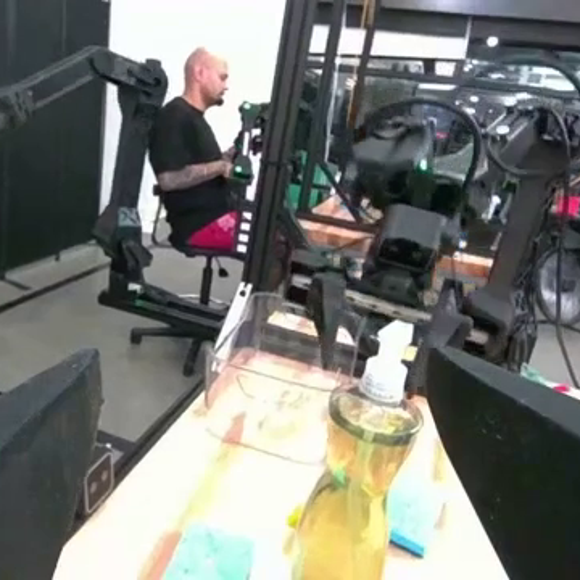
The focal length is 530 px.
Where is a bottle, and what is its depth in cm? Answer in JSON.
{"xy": [376, 424], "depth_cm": 34.4}
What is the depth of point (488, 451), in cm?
8.7
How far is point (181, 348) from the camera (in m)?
2.74
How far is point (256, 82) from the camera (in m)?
3.52
